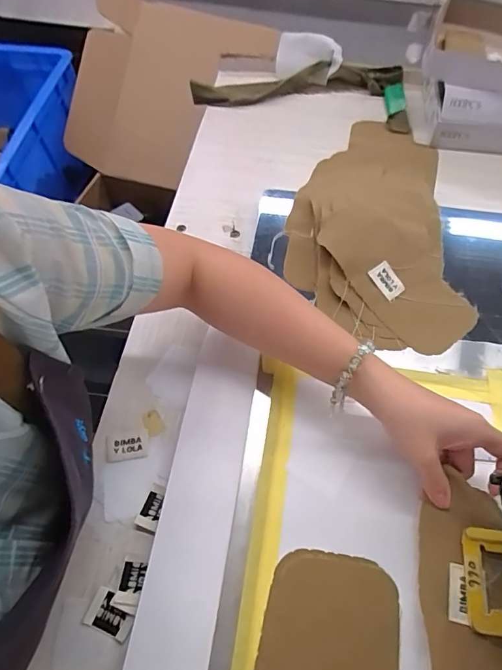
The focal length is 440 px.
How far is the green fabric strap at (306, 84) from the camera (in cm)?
68.0
